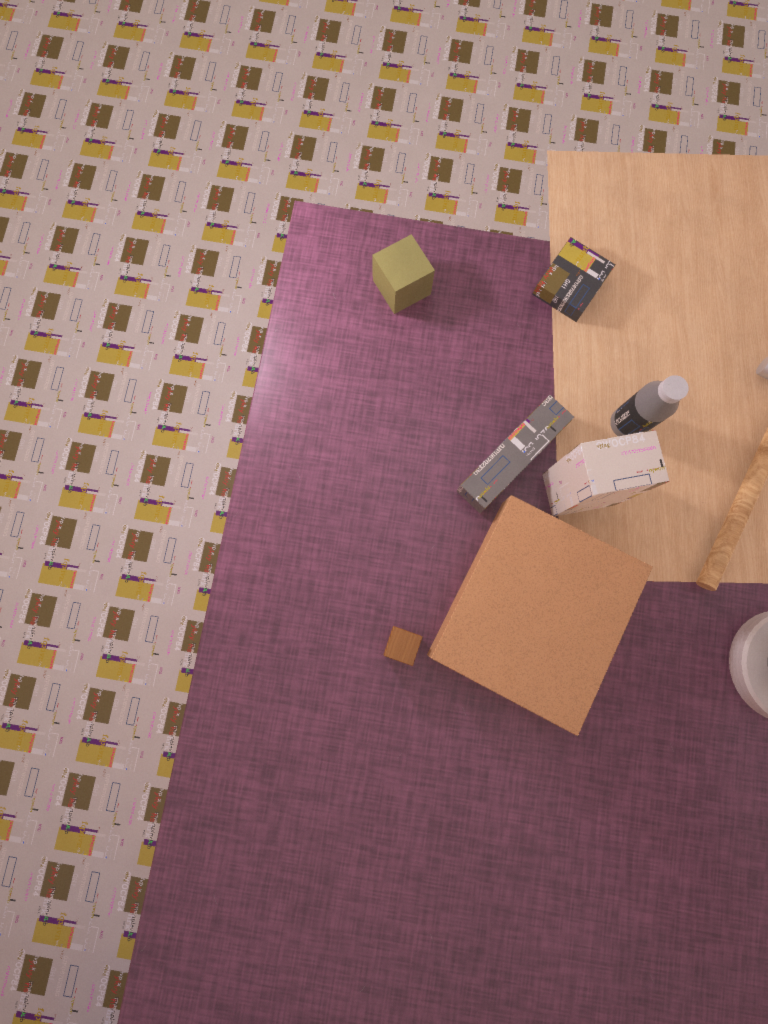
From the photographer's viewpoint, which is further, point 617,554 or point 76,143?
point 76,143

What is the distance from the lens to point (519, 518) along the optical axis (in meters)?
0.742

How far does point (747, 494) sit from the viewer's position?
30.87 inches

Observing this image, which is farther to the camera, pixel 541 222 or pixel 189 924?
pixel 541 222

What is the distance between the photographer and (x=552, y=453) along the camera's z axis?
81.7cm

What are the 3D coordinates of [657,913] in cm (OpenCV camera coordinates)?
(33.6, 49.3, 72.4)

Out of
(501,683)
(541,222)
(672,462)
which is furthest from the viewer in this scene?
(541,222)

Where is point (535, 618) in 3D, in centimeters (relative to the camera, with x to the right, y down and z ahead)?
(18.6, 13.1, 72.2)

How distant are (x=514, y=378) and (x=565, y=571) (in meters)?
0.285

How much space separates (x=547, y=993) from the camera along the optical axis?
2.323 ft

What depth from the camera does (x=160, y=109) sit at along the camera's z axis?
1741 millimetres

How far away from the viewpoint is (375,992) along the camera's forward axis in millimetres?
707

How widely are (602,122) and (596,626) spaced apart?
1.697 m

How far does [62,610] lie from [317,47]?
5.866 ft

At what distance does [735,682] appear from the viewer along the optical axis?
760 mm

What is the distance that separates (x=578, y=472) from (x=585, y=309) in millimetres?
308

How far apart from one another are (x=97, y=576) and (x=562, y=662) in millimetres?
1248

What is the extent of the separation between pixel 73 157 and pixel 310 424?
1.504 metres

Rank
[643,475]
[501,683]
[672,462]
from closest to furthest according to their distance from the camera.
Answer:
[643,475]
[501,683]
[672,462]

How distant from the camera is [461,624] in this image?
0.720 metres

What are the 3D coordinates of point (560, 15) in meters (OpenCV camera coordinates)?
(0.541, -1.522, 1.806)

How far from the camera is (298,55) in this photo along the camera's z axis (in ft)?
5.823
